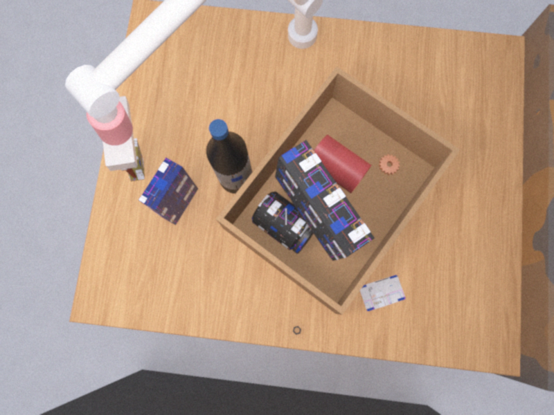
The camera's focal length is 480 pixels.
- range to point 142,397: 1.206 metres
- the box at pixel 169,191 camera depth: 0.898 metres
- sensor-to-jar at pixel 276,222 distance: 0.961 metres
- point 204,135 minus point 532,375 depth: 0.160 metres
